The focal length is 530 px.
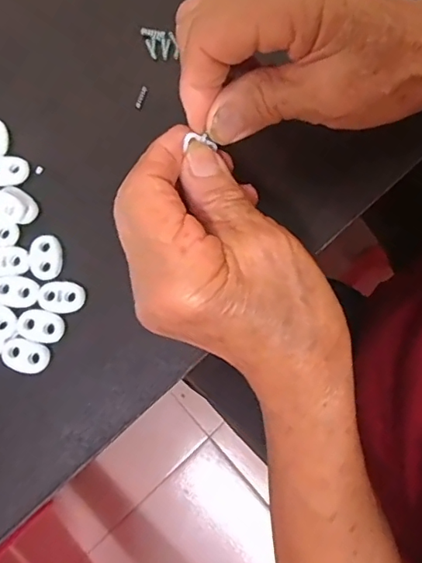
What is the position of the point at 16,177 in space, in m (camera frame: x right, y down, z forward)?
(-0.100, -0.054, 0.280)

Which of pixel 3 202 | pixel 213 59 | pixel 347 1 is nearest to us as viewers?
pixel 347 1

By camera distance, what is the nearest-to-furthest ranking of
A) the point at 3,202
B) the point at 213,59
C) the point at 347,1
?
the point at 347,1
the point at 213,59
the point at 3,202

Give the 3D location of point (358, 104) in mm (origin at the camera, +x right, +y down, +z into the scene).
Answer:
(55, -67, 190)

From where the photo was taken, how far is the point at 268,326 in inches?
7.42

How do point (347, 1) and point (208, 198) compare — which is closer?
point (347, 1)

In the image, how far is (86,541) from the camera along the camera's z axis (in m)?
1.003

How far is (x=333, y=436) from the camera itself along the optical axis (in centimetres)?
21.4

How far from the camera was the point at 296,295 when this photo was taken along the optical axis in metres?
0.192

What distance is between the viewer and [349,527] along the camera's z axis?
0.752ft

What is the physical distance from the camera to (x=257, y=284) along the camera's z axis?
0.186m

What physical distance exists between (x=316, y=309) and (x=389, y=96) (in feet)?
0.282

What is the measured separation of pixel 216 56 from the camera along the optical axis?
0.194 metres

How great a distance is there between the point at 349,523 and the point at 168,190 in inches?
6.29

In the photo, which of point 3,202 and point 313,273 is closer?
point 313,273

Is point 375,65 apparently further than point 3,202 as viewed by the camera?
No

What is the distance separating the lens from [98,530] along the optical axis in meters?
1.007

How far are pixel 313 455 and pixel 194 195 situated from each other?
0.380 ft

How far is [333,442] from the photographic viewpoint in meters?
0.215

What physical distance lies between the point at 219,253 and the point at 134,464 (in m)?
0.948

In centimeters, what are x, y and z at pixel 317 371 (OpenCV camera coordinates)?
(4.1, 3.4, 20.1)

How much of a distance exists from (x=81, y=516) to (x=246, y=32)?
994mm

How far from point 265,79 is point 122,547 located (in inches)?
39.56
